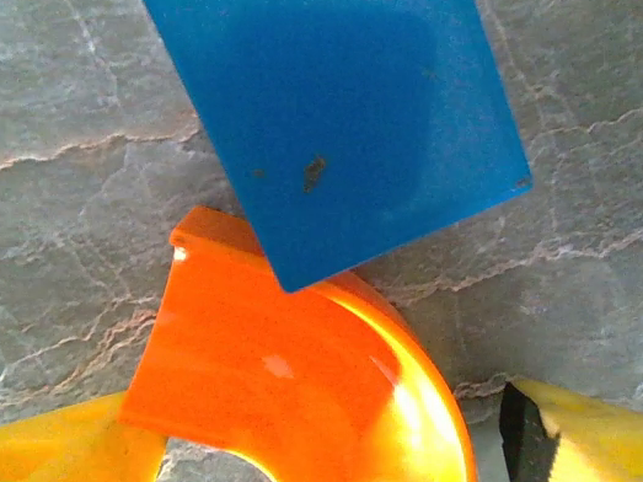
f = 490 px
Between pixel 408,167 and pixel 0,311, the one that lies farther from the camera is pixel 0,311.
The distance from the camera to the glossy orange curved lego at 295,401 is 79 millimeters.
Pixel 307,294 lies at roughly 76 millimeters from the camera.
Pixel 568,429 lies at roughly 71 millimeters from the camera.
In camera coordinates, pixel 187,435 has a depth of 76 millimeters.
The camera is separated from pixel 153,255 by 85 millimeters.
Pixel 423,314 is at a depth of 92 millimeters.
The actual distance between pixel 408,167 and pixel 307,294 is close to 30 millimeters.
